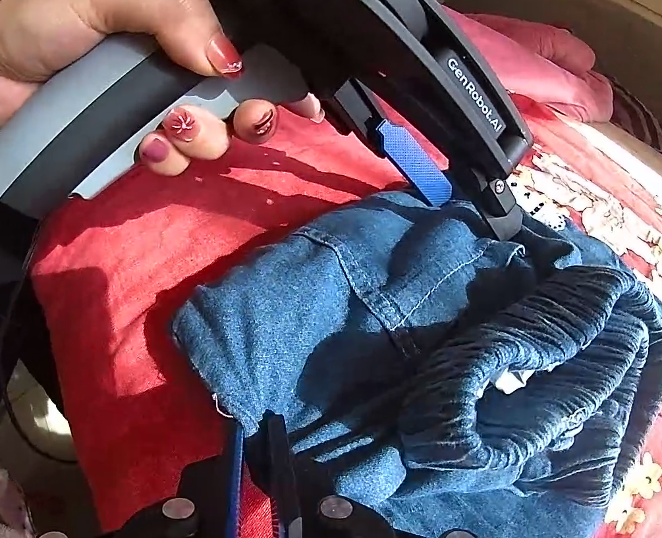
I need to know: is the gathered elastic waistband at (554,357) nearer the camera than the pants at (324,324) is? Yes.
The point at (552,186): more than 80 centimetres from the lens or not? No.
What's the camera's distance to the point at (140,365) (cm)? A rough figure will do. About 16 centimetres.
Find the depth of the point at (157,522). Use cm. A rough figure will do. About 6 centimetres.
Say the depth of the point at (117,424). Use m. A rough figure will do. About 0.14 metres.
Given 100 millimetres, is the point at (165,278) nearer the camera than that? No.
